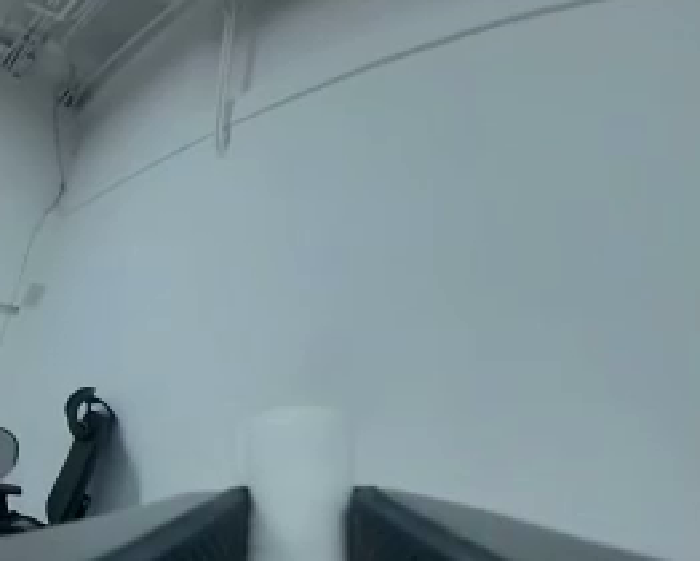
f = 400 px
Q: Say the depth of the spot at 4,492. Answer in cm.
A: Somewhere near 118.1 cm.
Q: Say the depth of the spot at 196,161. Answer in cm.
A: Somewhere near 148.6 cm.
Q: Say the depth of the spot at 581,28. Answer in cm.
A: Somewhere near 83.2 cm.
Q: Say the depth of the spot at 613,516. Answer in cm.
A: Somewhere near 57.9 cm.
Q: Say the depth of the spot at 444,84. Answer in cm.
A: Somewhere near 99.0 cm.
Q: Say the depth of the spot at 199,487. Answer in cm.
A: Somewhere near 104.9 cm.
